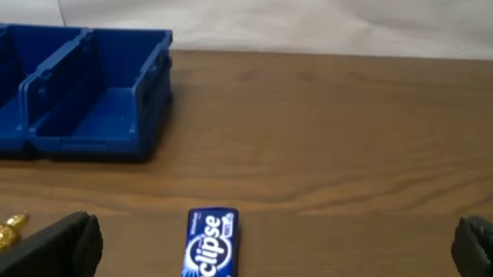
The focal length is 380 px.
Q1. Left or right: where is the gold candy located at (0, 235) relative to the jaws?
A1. Easy: left.

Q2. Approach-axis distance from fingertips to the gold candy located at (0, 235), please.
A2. 0.12m more.

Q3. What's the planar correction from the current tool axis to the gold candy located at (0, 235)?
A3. The gripper should go 0.21m left and 0.14m down.

